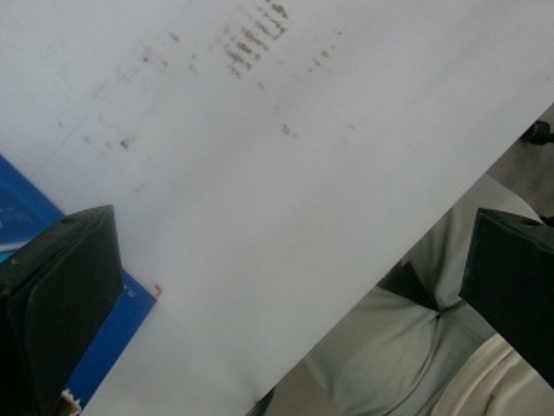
Which is farther out, the spot at pixel (274,49) or the spot at pixel (426,377)?
1: the spot at pixel (426,377)
2: the spot at pixel (274,49)
1
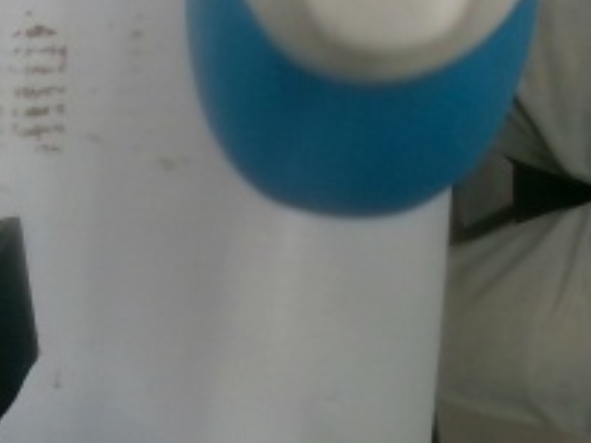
Which is farther out, the spot at pixel (514,134) or the spot at pixel (427,331)?
1: the spot at pixel (514,134)
2: the spot at pixel (427,331)
1
